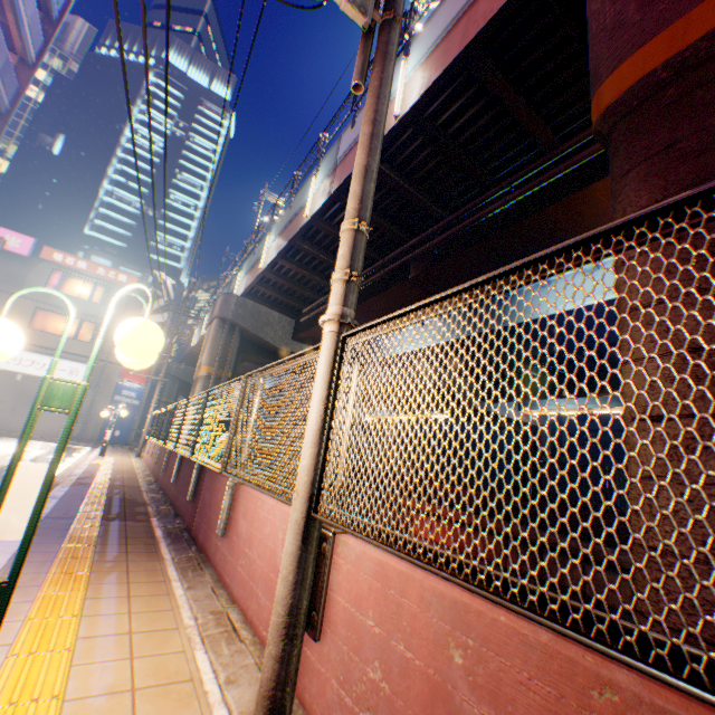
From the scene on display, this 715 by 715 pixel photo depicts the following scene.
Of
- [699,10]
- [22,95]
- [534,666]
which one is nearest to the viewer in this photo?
[534,666]

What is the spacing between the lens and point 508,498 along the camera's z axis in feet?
41.7

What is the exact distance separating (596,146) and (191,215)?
6340 cm

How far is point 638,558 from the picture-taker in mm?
2240

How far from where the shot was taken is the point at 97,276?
26.5 m

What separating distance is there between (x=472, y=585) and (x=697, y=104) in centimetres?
359

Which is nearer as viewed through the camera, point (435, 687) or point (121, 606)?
point (435, 687)

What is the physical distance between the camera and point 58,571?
3498 mm

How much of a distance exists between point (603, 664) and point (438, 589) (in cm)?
63

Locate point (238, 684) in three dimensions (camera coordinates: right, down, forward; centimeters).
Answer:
(-74, 204, 223)

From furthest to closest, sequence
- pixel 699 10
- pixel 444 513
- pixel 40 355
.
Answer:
1. pixel 40 355
2. pixel 444 513
3. pixel 699 10

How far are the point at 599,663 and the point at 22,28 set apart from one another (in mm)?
26886

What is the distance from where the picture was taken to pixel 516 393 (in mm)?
26516

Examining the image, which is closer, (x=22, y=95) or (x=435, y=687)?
(x=435, y=687)

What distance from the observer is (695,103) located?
259cm

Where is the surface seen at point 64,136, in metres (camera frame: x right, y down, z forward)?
(-41.61, -31.30, 50.72)

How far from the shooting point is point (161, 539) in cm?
507

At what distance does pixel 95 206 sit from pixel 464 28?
6154cm

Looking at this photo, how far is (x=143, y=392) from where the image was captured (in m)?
29.0

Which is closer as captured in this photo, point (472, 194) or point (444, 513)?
point (472, 194)

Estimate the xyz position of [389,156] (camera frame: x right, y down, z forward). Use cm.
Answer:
(88, -554, 988)

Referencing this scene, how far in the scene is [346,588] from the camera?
204 centimetres

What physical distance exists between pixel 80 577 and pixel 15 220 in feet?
207
